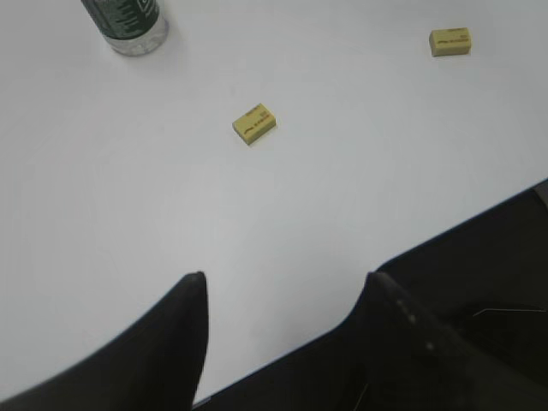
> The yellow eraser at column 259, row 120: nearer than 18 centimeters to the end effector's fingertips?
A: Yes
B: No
B: No
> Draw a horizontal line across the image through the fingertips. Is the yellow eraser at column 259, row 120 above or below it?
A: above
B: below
A: above
